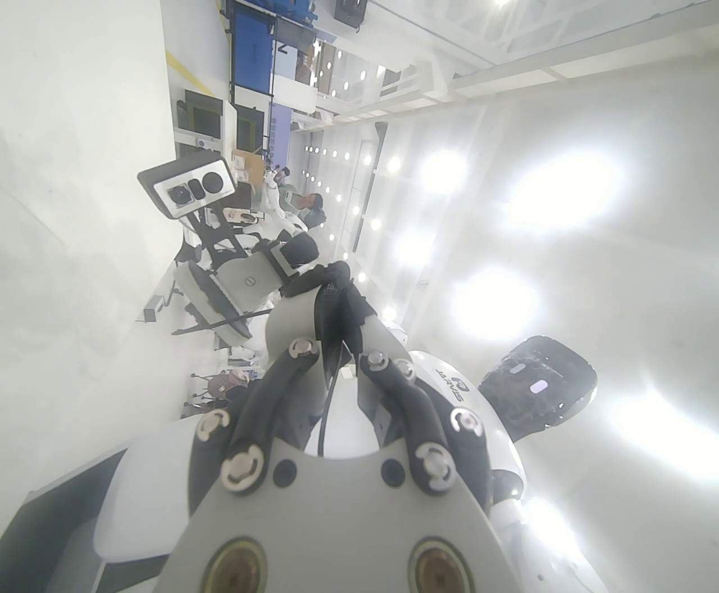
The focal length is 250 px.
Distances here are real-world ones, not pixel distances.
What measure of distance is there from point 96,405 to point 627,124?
4652mm

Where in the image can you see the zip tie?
(325, 405)

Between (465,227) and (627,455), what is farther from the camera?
(465,227)

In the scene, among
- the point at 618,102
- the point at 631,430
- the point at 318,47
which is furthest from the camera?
the point at 318,47

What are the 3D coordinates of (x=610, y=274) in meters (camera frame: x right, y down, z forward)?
(2.418, -0.185, 2.291)

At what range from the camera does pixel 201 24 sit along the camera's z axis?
10.128ft

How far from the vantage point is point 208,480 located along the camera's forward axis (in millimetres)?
63

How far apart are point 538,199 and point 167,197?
3697 millimetres

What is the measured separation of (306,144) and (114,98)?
724.1cm

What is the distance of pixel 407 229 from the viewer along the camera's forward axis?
194.85 inches

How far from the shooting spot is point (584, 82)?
2565 millimetres

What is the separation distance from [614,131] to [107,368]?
3.811m

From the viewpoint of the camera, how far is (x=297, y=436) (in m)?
0.084

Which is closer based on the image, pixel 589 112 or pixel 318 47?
pixel 589 112

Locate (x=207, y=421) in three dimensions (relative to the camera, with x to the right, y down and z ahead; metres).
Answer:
(-0.040, 0.037, 0.073)

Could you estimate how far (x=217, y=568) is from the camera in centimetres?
4.7

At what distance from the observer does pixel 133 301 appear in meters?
0.418

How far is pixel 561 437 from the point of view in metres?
2.568
